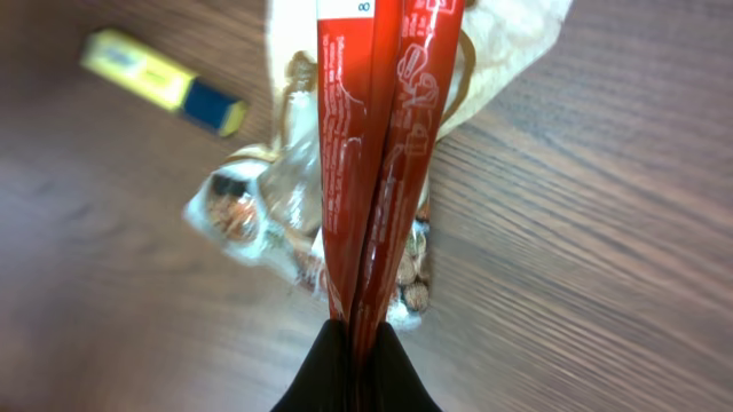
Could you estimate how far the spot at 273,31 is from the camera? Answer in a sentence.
The camera sees the spot at 273,31 at a depth of 21 centimeters.

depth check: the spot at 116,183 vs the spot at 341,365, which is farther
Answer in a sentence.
From the camera's viewpoint, the farther of the spot at 116,183 and the spot at 341,365 is the spot at 116,183.

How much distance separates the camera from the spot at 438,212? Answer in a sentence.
The z-distance from the camera to the spot at 438,212 is 22 centimeters.

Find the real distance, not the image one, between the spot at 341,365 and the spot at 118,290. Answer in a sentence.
The actual distance between the spot at 341,365 and the spot at 118,290 is close to 26 centimeters.

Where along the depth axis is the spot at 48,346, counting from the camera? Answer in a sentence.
The spot at 48,346 is at a depth of 28 centimeters.

